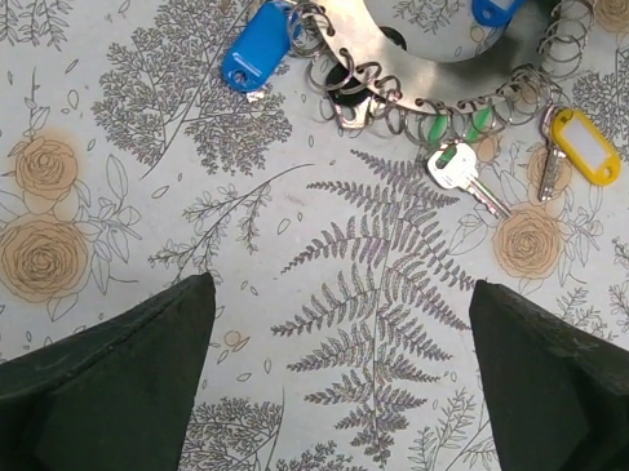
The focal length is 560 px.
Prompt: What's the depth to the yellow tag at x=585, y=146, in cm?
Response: 28.9 cm

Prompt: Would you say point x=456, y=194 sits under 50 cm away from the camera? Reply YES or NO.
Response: YES

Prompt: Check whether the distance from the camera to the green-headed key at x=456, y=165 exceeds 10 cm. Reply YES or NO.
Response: YES

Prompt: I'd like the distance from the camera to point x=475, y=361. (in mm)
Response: 285 mm

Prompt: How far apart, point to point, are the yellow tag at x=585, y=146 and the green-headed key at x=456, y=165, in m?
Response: 0.079 m

